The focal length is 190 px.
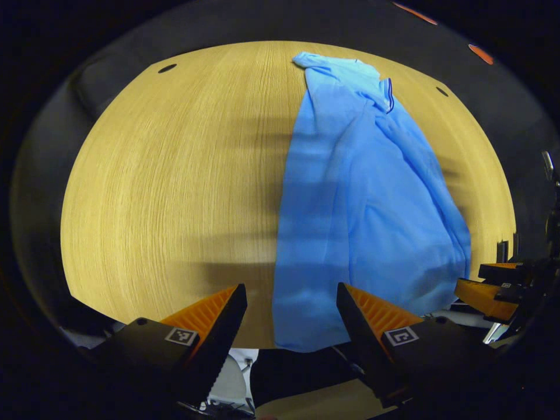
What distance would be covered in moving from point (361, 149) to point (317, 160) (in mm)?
71

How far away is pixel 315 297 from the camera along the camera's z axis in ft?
0.568

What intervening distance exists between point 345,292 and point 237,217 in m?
0.137

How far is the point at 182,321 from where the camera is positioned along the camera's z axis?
0.082 metres

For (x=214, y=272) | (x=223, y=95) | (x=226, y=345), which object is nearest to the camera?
(x=226, y=345)

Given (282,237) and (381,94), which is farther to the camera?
(381,94)

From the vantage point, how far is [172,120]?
240 millimetres

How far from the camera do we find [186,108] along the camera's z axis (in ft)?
0.812

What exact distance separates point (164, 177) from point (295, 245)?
0.196 m

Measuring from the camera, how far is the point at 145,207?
0.202 metres

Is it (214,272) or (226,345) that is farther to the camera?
(214,272)

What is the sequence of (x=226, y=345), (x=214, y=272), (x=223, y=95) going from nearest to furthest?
(x=226, y=345), (x=214, y=272), (x=223, y=95)

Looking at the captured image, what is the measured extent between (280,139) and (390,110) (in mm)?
227

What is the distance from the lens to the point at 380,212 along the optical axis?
7.79 inches

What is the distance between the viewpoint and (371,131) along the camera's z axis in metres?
0.236

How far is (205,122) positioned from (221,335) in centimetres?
29.2

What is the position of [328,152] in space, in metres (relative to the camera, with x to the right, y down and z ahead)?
(0.060, -0.083, 0.220)

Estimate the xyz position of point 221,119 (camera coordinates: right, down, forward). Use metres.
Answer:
(-0.090, -0.154, 0.240)

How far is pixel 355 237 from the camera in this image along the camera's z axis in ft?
0.626

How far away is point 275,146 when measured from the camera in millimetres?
226

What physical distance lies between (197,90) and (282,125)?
208 mm

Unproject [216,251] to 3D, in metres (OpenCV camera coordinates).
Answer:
(-0.069, 0.051, 0.190)

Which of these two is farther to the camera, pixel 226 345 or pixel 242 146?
pixel 242 146
